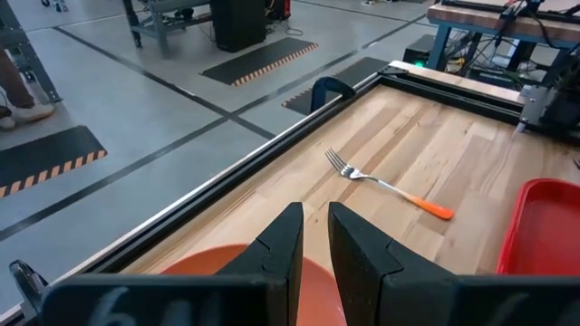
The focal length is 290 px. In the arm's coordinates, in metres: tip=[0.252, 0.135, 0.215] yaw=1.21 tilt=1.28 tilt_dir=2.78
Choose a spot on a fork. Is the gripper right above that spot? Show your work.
Fork: at (349, 172)
Spot straight below the gripper: below the picture
Error right in the picture: about 0.083 m
Error up in the picture: about 0.298 m
Picture right, in the arm's axes = (cos(yaw), sin(yaw)) = (cos(1.21), sin(1.21)) = (0.353, 0.936)
Picture up, in the arm's axes = (-sin(yaw), cos(yaw)) = (-0.936, 0.353)
Move = error right * picture right + error up * picture up = 0.083 * (0.353, 0.936) + 0.298 * (-0.936, 0.353) = (-0.250, 0.183) m
Goal = tip + move = (0.252, 0.135) + (-0.250, 0.183) = (0.002, 0.318) m
Length of the move = sqrt((-0.250)^2 + 0.183^2) = 0.310 m
Lined up (within 0.02 m)? 0.310 >= 0.02, so no
